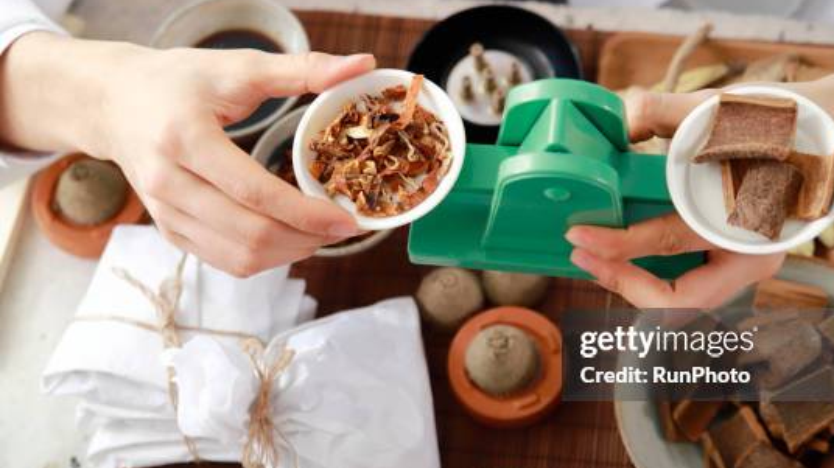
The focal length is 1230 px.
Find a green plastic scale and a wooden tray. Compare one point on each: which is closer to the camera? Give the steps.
Green plastic scale: pixel (546, 185), depth ≈ 57.7 cm
Wooden tray: pixel (654, 67), depth ≈ 80.7 cm
Comparison: 57.7 < 80.7
Closer: green plastic scale
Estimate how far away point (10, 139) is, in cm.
70.4
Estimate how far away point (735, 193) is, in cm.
58.4
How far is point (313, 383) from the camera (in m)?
0.713
